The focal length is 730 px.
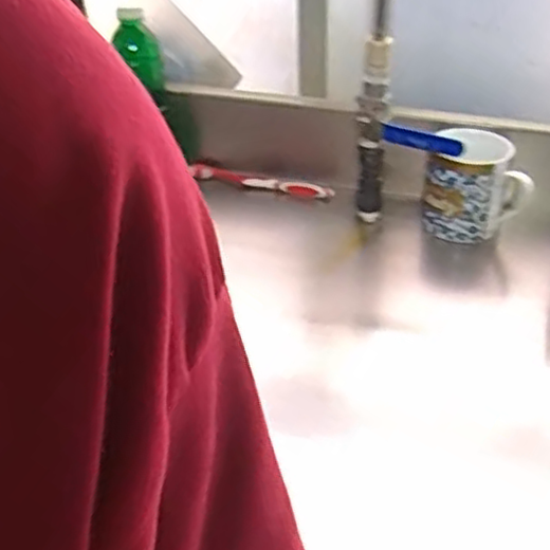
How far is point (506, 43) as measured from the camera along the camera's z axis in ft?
2.725

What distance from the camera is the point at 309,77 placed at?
0.934 m

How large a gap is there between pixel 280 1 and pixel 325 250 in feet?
1.056

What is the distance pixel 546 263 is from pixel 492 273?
0.058m

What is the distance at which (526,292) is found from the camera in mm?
735

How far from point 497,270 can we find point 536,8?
0.954 ft

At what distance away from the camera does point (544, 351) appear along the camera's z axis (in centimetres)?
67.8

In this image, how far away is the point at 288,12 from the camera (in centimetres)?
92.2

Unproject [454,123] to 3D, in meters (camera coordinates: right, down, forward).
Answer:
(0.200, -0.169, 0.809)

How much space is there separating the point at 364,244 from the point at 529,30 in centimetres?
30.1

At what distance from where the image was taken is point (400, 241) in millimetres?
813

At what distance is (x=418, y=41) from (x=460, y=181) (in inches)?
10.96

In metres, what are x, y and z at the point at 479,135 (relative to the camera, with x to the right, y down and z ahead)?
(0.224, -0.151, 0.789)

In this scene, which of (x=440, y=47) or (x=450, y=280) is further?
(x=440, y=47)

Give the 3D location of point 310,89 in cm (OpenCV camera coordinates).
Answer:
(4.7, -23.4, 94.1)

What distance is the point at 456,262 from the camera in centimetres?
78.0

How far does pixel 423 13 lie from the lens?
898mm

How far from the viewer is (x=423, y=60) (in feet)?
3.142

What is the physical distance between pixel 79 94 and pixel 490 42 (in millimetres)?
771
